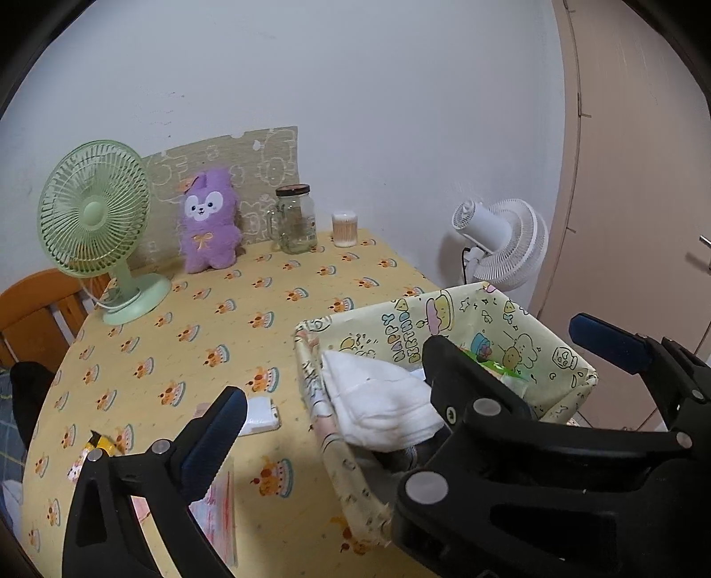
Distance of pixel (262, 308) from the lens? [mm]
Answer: 401 mm.
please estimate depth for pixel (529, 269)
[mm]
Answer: 614 mm.
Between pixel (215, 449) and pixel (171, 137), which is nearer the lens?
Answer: Pixel (215, 449).
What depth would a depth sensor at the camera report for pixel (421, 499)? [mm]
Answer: 40 mm.
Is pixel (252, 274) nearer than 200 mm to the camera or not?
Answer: No.
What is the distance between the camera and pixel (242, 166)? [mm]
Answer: 527 mm.
